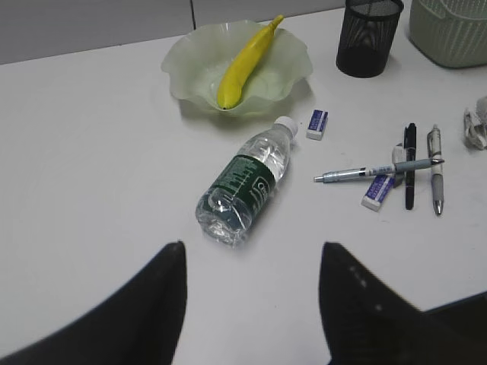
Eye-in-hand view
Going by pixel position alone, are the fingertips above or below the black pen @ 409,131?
Below
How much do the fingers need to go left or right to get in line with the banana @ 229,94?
2.5 cm to the left
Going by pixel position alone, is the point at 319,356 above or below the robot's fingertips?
Below
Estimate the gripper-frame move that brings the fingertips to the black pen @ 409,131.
21.2 cm to the right, 5.9 cm down, 37.8 cm forward
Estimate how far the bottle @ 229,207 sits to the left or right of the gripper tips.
1.7 cm to the left
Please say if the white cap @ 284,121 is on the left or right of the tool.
Right
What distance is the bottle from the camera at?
35.5 cm
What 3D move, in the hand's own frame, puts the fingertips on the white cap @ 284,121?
4.5 cm to the right, 3.5 cm down, 33.5 cm forward
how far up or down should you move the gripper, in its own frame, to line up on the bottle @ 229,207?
9.0 cm down
